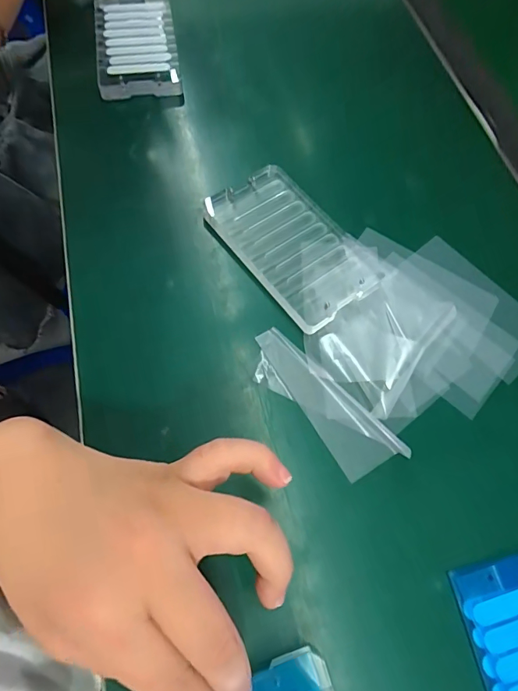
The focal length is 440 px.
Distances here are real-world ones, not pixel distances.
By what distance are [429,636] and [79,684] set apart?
198mm

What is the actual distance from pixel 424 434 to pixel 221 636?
0.520ft

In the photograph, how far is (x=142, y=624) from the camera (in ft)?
0.499

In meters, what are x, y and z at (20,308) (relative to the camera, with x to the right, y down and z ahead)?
(-0.320, -0.050, 0.586)

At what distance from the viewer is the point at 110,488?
0.182m

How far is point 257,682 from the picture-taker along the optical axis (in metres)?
0.196

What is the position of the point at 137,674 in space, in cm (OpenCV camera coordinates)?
(-4.3, 11.5, 15.3)

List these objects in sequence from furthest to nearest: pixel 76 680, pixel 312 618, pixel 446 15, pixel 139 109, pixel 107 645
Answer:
pixel 446 15 → pixel 139 109 → pixel 76 680 → pixel 312 618 → pixel 107 645

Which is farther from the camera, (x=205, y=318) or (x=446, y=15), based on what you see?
(x=446, y=15)

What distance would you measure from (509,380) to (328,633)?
0.183 meters

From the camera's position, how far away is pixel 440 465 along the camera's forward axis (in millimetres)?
254

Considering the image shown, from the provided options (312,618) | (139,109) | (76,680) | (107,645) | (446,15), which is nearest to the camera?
(107,645)

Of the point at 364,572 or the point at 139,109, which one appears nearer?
the point at 364,572

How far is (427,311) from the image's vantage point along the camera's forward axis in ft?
0.958

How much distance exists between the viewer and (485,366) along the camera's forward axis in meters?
0.280

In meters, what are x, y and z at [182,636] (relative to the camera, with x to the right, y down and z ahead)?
(-0.028, 0.105, 0.157)

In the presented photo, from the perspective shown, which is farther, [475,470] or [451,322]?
[451,322]

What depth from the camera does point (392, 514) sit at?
9.48 inches

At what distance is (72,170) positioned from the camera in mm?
341

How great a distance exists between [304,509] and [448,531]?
0.261 ft

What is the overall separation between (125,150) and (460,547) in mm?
352

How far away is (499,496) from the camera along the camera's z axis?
24.7cm

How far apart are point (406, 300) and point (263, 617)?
0.676ft
